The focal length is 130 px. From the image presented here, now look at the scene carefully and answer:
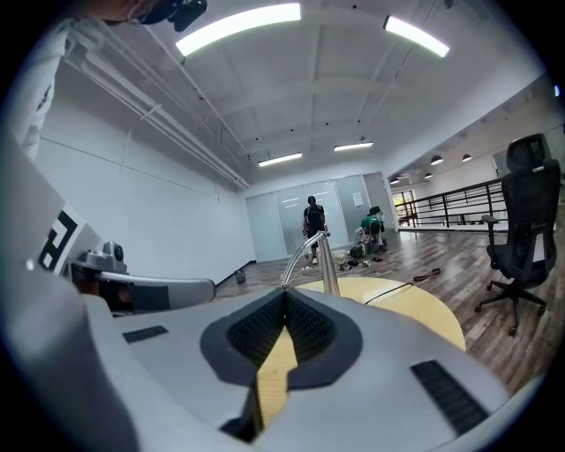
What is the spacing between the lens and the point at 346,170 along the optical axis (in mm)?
4349

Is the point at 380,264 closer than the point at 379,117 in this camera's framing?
Yes

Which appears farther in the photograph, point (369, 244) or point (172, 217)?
point (369, 244)

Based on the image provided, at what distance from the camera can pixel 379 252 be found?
2682 millimetres

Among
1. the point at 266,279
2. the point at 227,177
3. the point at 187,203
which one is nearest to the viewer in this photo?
the point at 187,203

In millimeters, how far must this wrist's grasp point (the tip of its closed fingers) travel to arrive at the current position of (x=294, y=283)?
2388

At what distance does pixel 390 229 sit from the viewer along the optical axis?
4.086 meters

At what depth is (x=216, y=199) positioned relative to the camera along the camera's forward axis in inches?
130.36

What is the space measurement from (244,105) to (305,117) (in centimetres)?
164.7

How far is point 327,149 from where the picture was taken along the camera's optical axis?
4430 millimetres

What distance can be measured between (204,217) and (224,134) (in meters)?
2.241

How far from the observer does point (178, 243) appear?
192.2 cm

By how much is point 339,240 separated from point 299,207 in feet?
5.897

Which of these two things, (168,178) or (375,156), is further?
(375,156)

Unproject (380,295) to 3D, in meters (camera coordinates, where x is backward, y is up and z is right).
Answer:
(-0.337, -0.232, 0.304)

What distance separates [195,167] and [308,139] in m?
3.397

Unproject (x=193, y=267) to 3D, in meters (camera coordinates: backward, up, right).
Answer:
(-2.124, -0.848, -1.689)

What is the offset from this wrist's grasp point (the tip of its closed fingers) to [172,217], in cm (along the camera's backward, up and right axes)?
(-177.6, 13.7, -191.0)

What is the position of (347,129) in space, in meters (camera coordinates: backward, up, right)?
(-3.428, 2.919, 1.969)

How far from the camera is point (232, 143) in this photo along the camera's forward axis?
11.125 ft

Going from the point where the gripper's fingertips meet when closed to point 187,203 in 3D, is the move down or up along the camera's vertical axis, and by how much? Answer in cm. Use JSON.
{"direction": "up", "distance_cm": 43.2}

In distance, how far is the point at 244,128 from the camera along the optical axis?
9.909 ft

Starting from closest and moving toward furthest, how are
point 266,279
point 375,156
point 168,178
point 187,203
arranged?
1. point 168,178
2. point 187,203
3. point 266,279
4. point 375,156

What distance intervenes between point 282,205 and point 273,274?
2.440 metres

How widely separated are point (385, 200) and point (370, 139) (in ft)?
7.775

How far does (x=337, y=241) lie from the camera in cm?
435.0

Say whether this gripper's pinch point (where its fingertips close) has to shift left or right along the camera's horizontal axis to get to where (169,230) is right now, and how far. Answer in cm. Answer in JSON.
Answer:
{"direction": "left", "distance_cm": 187.8}
